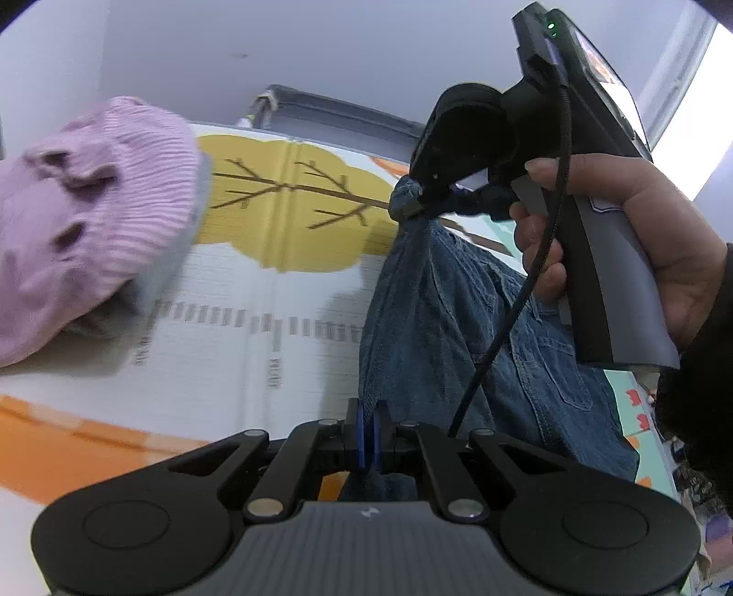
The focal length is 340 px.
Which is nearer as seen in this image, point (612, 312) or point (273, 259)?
point (612, 312)

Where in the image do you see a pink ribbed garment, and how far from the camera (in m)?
(92, 206), 0.175 m

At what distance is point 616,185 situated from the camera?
0.454ft

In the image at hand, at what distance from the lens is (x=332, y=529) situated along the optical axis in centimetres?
5.2

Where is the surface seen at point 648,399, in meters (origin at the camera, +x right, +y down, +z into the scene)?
(0.501, 0.152, 0.457)

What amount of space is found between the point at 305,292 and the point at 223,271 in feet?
0.27

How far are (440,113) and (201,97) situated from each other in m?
1.65

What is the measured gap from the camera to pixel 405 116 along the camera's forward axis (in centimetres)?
143.7

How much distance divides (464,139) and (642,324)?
0.15 m

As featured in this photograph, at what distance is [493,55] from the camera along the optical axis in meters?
1.17

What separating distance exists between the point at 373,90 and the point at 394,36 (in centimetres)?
28.7

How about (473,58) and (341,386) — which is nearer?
(341,386)

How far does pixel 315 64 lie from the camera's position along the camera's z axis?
4.010ft

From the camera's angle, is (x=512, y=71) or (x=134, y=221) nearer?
(x=134, y=221)

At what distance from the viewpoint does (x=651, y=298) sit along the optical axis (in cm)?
13.5

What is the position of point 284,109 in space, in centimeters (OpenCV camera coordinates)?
(-39.7, -95.1, 135.9)

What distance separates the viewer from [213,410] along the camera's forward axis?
21.7 centimetres

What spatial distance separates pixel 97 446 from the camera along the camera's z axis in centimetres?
16.5
